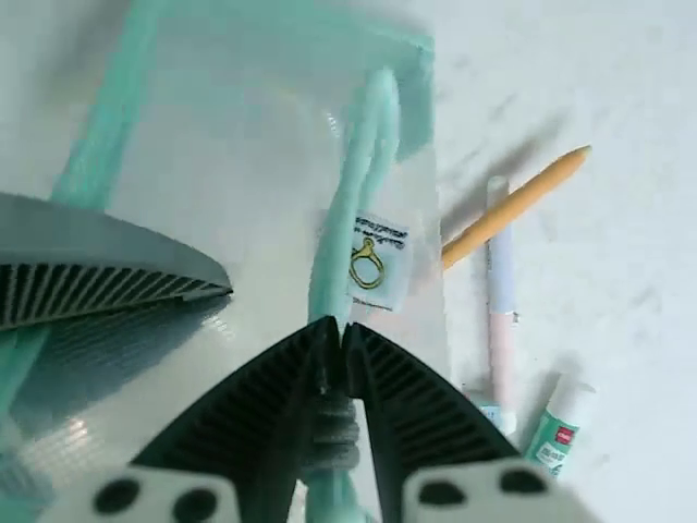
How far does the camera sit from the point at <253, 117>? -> 0.224 m
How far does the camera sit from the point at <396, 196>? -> 0.249 m
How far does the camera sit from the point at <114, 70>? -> 0.213 m
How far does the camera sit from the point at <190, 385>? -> 0.228 m
